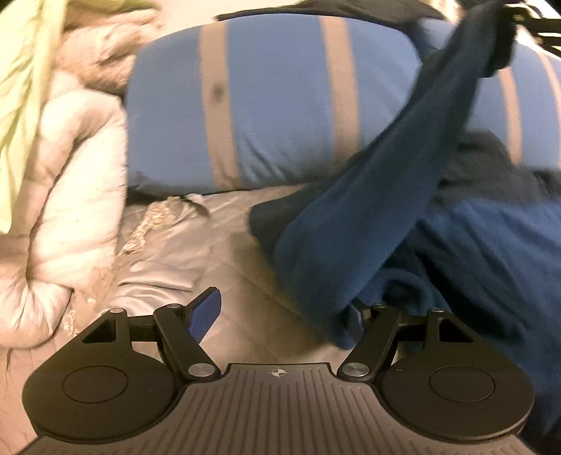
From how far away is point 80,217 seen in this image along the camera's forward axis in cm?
27.1

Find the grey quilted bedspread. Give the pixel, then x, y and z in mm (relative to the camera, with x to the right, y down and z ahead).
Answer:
(228,252), at (-62, 22, 317)

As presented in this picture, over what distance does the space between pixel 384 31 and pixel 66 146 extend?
56.3 centimetres

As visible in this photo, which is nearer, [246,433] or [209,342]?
[246,433]

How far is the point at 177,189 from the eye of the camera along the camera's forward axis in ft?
1.37

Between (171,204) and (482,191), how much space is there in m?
0.50

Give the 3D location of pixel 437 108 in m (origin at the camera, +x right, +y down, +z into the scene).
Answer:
(0.076, -0.060, 0.096)

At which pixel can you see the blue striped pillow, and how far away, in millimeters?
(274,105), 366 millimeters

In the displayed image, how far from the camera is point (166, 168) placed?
1.276ft

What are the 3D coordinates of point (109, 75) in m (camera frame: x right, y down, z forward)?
(-0.325, -0.308, 0.351)

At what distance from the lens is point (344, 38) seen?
343mm

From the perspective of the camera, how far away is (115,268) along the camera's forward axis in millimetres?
288

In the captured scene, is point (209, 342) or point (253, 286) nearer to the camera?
point (209, 342)

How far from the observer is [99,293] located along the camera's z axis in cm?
24.8

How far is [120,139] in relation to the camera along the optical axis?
34.6 cm

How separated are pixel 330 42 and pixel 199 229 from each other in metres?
0.38

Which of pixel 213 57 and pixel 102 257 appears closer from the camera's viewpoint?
pixel 102 257

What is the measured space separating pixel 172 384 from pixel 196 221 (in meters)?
0.35

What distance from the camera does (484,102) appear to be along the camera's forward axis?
334mm
